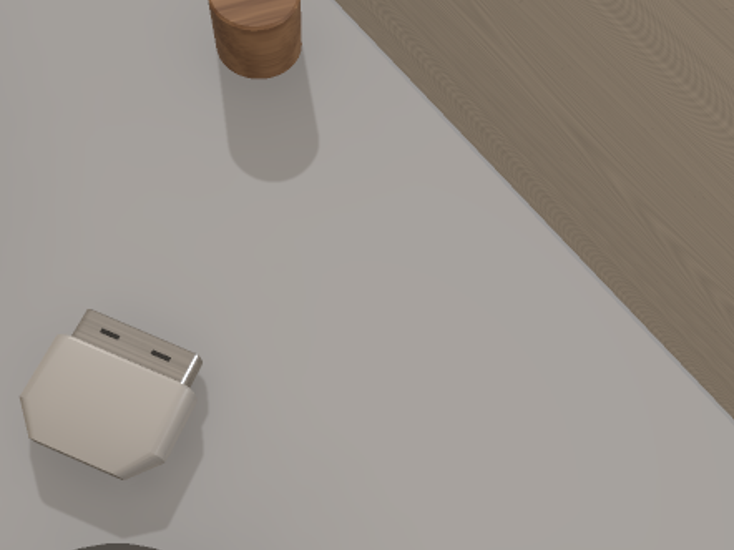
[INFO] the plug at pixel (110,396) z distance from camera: 0.178 m
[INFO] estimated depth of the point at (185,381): 0.182 m
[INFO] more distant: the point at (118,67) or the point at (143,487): the point at (118,67)
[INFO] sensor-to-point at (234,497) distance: 0.182 m
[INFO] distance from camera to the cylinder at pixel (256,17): 0.198 m
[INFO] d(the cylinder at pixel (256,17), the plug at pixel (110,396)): 0.085 m
